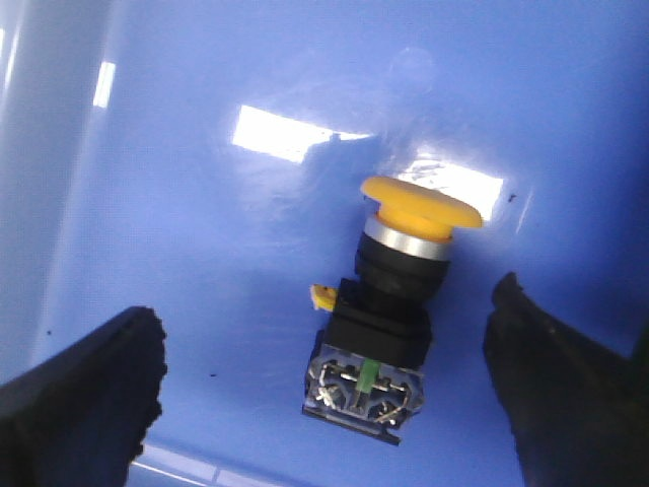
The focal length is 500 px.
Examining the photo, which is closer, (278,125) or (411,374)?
(411,374)

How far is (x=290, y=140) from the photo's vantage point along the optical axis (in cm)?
17.8

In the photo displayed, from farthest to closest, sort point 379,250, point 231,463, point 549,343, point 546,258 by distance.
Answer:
point 231,463 > point 546,258 > point 379,250 > point 549,343

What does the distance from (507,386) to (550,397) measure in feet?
0.061

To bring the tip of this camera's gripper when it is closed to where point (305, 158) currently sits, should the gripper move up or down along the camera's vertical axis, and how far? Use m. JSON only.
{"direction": "up", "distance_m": 0.056}

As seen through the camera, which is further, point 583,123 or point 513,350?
point 583,123

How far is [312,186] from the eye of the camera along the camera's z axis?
0.591ft

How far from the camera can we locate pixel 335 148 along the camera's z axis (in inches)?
6.99

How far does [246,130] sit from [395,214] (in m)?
0.066

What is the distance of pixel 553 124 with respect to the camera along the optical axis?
0.167 m

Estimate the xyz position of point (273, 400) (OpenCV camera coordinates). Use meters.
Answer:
(-0.020, 0.067, 0.190)

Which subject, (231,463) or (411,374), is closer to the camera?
(411,374)

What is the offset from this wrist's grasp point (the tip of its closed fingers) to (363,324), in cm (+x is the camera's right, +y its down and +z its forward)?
(1.2, -0.3, 3.3)

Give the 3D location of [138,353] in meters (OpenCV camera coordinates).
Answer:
(-0.038, 0.027, 0.103)

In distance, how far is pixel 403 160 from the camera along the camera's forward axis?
176mm

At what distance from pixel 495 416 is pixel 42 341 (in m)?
0.168

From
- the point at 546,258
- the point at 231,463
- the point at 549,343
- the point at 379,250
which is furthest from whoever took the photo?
the point at 231,463

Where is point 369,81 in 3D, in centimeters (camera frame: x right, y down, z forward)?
(1.6, -4.9, 17.4)

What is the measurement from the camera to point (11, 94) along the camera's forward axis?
0.157 m

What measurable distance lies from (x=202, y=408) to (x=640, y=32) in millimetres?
200

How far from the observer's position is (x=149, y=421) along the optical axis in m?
0.110

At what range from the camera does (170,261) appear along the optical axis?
188 mm

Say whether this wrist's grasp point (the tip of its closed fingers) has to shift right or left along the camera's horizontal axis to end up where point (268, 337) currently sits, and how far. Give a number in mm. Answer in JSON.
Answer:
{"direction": "left", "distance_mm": 21}

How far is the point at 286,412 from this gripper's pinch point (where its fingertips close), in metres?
0.084

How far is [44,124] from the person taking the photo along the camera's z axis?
16.9 cm

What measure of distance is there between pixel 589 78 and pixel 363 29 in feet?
0.249

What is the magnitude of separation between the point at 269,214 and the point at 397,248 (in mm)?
57
